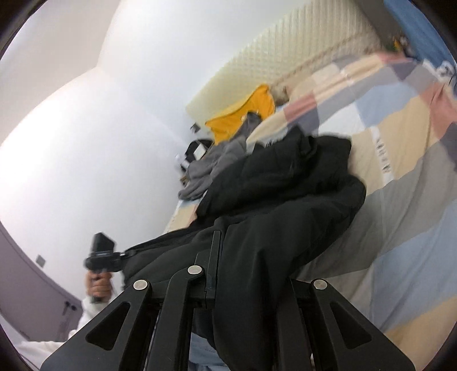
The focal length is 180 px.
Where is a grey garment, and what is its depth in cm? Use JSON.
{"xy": [200, 173], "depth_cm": 110.6}
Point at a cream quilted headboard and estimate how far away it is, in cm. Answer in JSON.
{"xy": [284, 50], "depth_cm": 84.9}
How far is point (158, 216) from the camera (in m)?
1.609
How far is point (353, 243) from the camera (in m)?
0.247
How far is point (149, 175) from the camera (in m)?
1.644
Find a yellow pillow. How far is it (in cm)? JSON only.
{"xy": [227, 121], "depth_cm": 131.9}
